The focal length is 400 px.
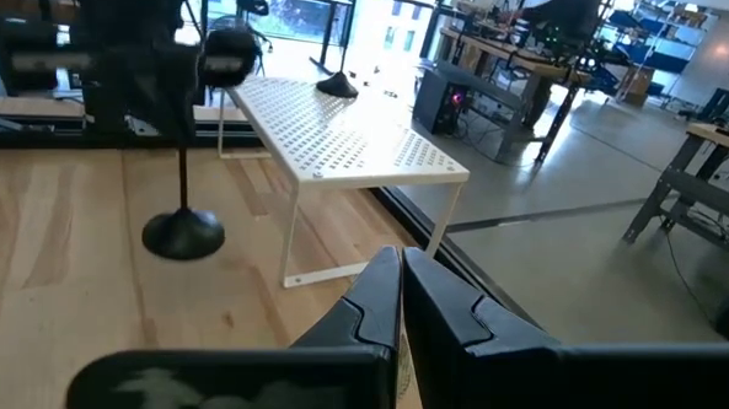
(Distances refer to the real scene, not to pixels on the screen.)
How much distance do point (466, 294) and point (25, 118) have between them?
726 millimetres

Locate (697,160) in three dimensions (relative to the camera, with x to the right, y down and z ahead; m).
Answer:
(2.223, -0.295, 2.606)

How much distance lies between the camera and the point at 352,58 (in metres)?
4.495

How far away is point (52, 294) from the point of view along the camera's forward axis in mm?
363

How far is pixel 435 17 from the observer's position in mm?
4293

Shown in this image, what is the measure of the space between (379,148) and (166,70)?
0.785 feet

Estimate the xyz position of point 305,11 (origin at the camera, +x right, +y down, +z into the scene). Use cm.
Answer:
(-62.7, -205.4, 422.9)

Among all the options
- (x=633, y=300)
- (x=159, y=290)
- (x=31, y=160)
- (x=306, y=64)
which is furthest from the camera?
(x=306, y=64)

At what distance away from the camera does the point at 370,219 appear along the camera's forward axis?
59.4 centimetres

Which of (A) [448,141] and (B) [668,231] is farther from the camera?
(A) [448,141]

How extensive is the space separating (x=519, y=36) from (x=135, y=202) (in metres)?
3.674

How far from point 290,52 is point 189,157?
407.8cm

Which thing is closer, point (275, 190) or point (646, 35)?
point (275, 190)

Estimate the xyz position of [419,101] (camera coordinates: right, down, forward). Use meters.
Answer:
(0.527, -0.984, 3.797)

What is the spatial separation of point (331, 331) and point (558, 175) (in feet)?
12.457

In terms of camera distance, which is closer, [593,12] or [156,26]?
[156,26]

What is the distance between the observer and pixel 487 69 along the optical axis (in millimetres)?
3746

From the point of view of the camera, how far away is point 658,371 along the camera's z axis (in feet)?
0.113

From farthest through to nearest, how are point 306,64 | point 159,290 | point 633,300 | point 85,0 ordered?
point 306,64, point 633,300, point 159,290, point 85,0

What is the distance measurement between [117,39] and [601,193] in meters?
3.694

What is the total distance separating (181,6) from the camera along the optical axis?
0.322 metres

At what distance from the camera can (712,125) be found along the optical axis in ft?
7.473

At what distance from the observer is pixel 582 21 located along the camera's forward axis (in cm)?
304.1
